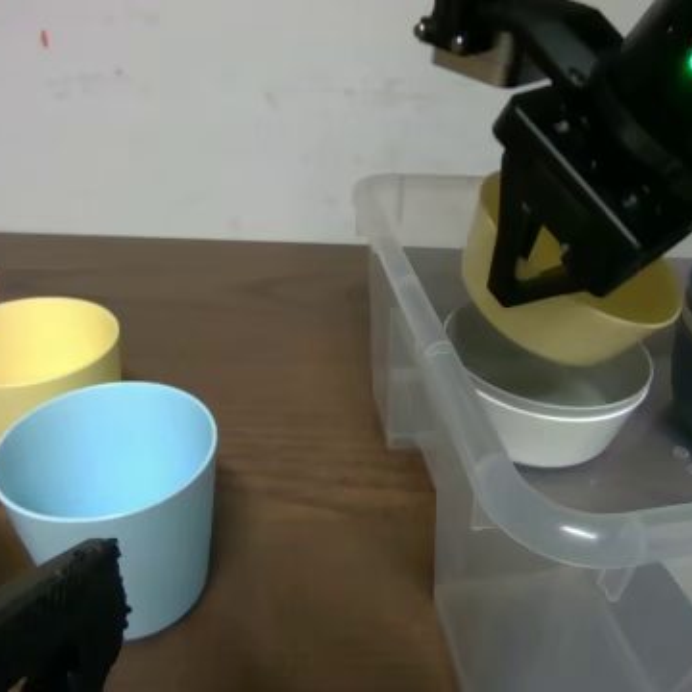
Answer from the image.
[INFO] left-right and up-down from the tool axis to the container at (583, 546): right 42 millimetres and down 36 millimetres
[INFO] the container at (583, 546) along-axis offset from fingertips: 43 millimetres
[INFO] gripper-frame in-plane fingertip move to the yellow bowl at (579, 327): right 80 millimetres and down 50 millimetres
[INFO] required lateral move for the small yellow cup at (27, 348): left
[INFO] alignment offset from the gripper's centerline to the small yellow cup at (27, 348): left 193 millimetres and down 66 millimetres
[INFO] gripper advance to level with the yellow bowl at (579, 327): 200 millimetres
